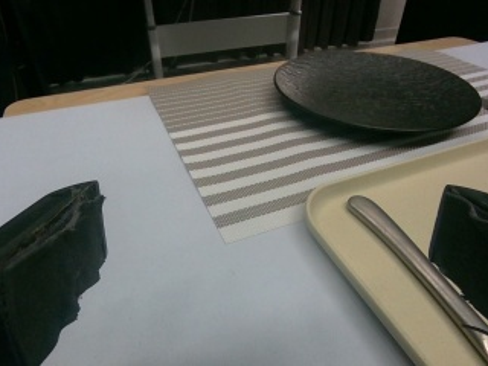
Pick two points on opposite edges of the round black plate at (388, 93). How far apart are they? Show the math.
Actual span ~ 20.2 cm
Opposite edges: (274, 79), (480, 104)
Apparent span = sqrt((480 - 274)**2 + (104 - 79)**2) = 208 px
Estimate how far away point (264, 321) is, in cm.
17.1
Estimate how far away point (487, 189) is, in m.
0.246
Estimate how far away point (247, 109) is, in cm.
36.0
